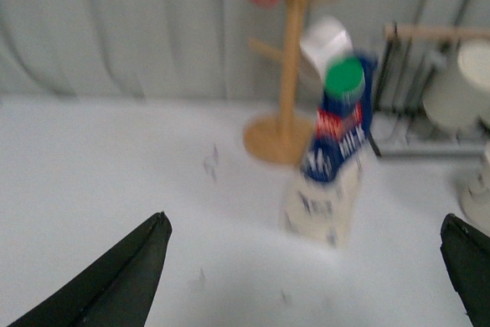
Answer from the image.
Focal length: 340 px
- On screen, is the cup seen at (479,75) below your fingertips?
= No
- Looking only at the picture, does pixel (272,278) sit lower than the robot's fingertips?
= Yes
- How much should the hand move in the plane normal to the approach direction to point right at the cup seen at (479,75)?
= Right 9.7 in / down 2.3 in
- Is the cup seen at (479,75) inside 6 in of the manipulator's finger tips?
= No
